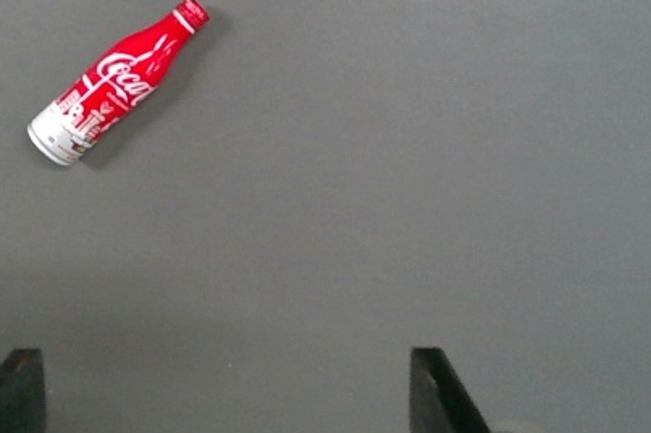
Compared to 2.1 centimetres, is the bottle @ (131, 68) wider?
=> Yes.
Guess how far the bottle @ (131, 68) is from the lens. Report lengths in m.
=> 0.525 metres.
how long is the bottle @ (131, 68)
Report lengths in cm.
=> 18.5 centimetres.
